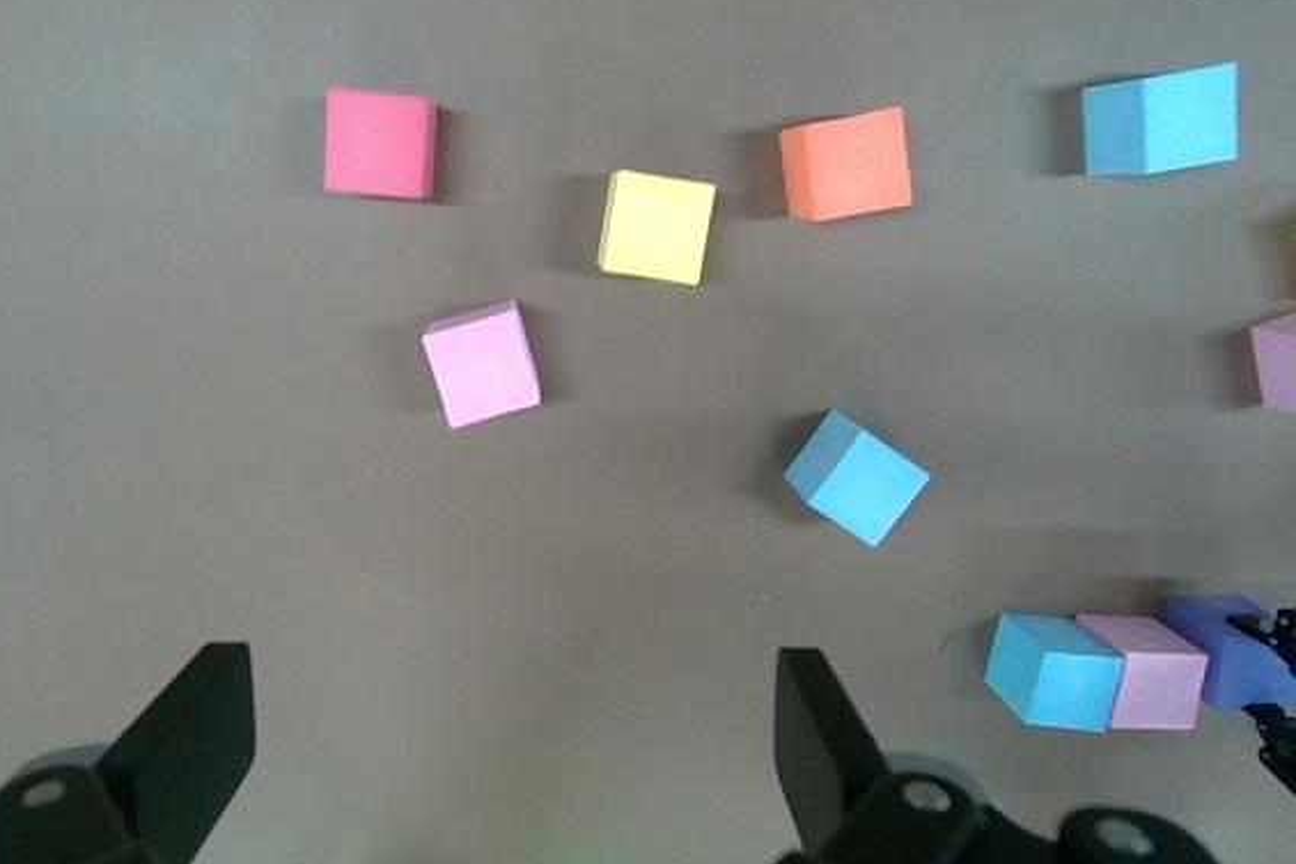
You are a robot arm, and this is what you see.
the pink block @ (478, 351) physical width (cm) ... 6.1
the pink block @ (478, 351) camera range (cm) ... 56.2
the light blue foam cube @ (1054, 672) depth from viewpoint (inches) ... 24.7
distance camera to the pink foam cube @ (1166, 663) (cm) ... 63.1
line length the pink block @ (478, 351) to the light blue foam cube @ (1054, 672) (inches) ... 18.4
